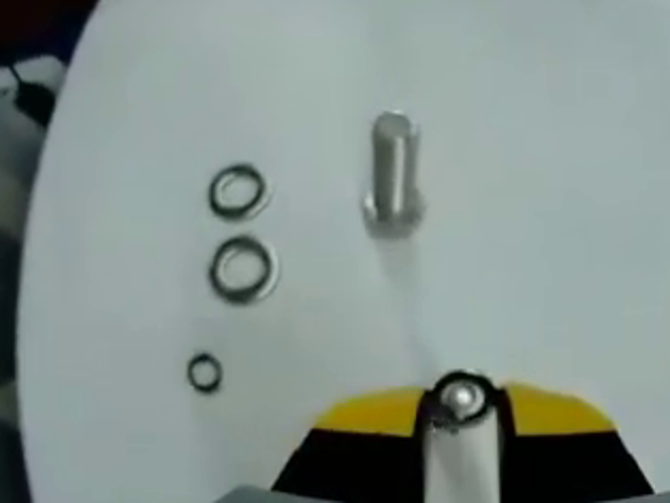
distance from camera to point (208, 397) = 19.8cm
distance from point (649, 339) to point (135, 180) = 30.1cm
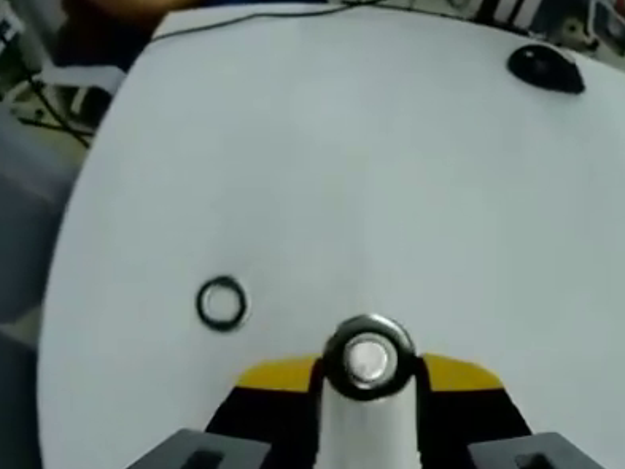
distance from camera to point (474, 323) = 19.4cm
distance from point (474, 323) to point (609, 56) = 224.8cm
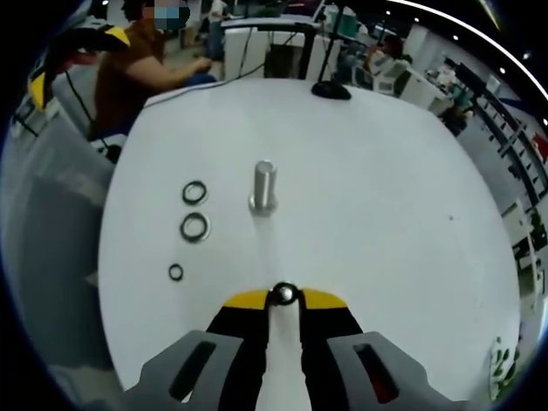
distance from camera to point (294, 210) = 21.8cm
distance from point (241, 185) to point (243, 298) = 16.1cm
